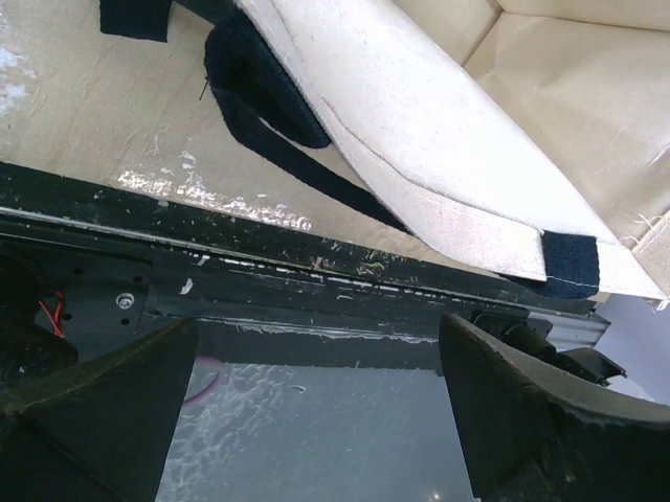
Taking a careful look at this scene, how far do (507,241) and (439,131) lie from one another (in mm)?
57

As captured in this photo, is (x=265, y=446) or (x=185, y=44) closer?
(x=185, y=44)

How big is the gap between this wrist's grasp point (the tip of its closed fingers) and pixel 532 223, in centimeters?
11.2

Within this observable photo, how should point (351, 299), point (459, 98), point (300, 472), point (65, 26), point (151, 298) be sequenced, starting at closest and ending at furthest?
point (459, 98) → point (65, 26) → point (151, 298) → point (351, 299) → point (300, 472)

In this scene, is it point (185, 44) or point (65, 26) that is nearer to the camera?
point (65, 26)

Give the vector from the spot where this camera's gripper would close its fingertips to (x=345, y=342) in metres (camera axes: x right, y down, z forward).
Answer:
(0.015, 0.075, 0.315)

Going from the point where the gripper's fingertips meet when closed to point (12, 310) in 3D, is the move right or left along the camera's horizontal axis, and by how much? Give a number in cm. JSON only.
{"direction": "left", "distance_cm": 15.9}

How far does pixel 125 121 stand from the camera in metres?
0.272

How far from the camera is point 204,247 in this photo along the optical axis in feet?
1.133

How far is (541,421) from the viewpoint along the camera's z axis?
0.076m

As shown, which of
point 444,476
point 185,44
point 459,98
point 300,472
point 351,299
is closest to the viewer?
point 459,98

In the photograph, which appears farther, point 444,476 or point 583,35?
point 444,476

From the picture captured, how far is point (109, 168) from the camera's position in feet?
0.926

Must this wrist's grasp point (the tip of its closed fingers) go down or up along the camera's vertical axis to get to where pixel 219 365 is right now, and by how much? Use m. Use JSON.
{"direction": "down", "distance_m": 0.084}

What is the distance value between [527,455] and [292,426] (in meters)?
0.451

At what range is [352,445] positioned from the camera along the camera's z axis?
22.25 inches

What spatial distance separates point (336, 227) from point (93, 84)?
8.72 inches

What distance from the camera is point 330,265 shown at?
41.3cm

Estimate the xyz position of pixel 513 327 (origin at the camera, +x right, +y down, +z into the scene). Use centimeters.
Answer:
(25.6, 10.8, 59.8)

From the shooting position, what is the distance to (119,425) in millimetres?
94

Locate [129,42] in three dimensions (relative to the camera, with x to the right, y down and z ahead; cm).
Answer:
(-13.3, -13.3, 25.3)

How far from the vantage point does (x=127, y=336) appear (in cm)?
33.7

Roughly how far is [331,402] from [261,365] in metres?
0.125

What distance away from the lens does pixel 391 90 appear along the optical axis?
15.6 centimetres

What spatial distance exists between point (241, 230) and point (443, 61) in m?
0.226

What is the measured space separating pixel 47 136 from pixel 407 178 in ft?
0.797

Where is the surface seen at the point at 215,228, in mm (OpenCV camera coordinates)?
(-105, -22, 342)
